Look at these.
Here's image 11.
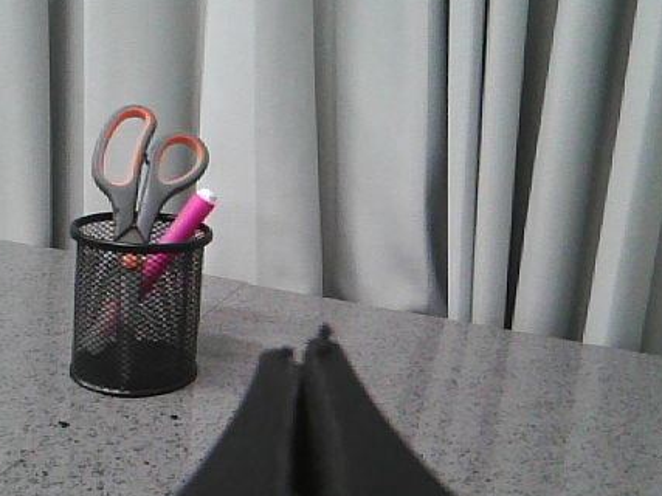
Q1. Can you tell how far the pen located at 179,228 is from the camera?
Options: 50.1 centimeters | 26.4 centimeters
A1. 50.1 centimeters

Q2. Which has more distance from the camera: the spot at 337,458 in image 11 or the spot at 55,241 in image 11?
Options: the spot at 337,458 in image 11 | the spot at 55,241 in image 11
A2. the spot at 55,241 in image 11

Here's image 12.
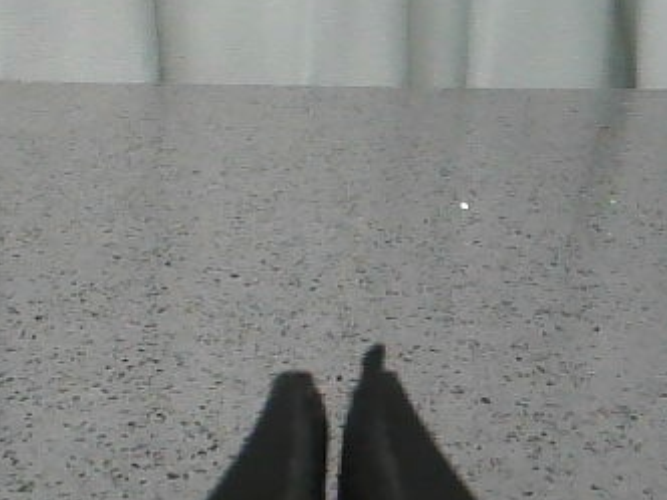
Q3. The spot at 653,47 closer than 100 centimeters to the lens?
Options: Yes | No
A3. Yes

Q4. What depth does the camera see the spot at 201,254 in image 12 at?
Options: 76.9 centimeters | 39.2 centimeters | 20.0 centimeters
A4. 39.2 centimeters

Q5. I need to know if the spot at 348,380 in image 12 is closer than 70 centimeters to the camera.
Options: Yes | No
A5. Yes

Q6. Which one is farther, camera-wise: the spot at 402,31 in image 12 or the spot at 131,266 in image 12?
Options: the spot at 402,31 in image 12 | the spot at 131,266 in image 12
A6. the spot at 402,31 in image 12

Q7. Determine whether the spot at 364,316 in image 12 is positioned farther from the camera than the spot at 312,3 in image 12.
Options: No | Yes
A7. No

